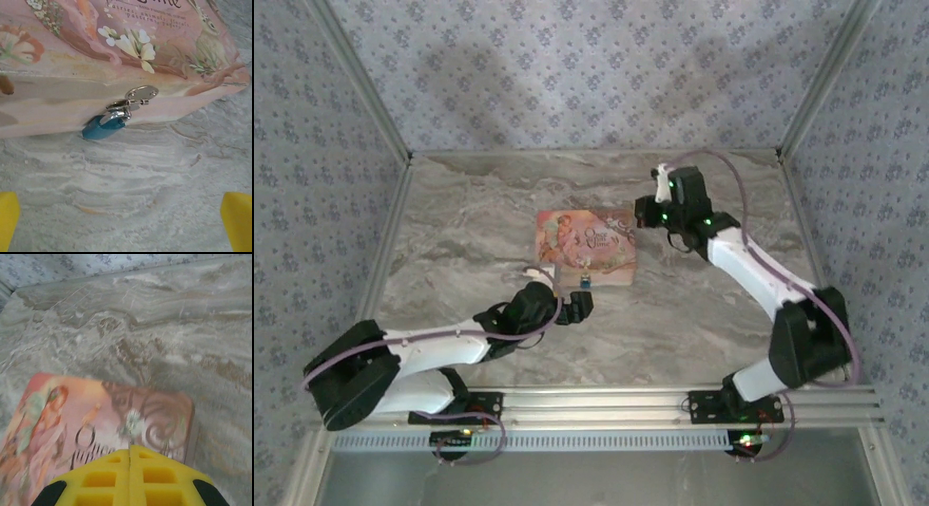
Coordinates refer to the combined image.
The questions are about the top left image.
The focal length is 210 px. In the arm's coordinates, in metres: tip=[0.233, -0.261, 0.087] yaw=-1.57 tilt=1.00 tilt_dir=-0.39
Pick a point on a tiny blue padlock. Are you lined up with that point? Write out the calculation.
Tiny blue padlock: at (102, 127)
Spot straight below the gripper: (69, 211)
Error right in the image ≈ 0.006 m
Error up in the image ≈ 0.052 m
Image right, in the arm's axes = (cos(yaw), sin(yaw)) = (cos(-1.57), sin(-1.57)) = (0.001, -1.000)
Image up, in the arm's axes = (-sin(yaw), cos(yaw)) = (1.000, 0.001)
Move = error right * image right + error up * image up = 0.006 * (0.001, -1.000) + 0.052 * (1.000, 0.001) = (0.052, -0.006) m
New position = tip + move = (0.233, -0.261) + (0.052, -0.006) = (0.285, -0.267) m
Distance to move = sqrt(0.052^2 + (-0.006)^2) = 0.052 m
Lined up (within 0.02 m)? 0.052 >= 0.02, so no
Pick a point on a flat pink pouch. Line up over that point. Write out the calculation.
Flat pink pouch: at (51, 63)
Spot straight below the gripper: (69, 211)
Error right in the image ≈ -0.041 m
Error up in the image ≈ 0.052 m
Image right, in the arm's axes = (cos(yaw), sin(yaw)) = (cos(-1.57), sin(-1.57)) = (0.001, -1.000)
Image up, in the arm's axes = (-sin(yaw), cos(yaw)) = (1.000, 0.001)
Move = error right * image right + error up * image up = -0.041 * (0.001, -1.000) + 0.052 * (1.000, 0.001) = (0.052, 0.041) m
New position = tip + move = (0.233, -0.261) + (0.052, 0.041) = (0.285, -0.220) m
Distance to move = sqrt(0.052^2 + 0.041^2) = 0.066 m
Lined up to begin with (within 0.02 m)? 0.066 >= 0.02, so no
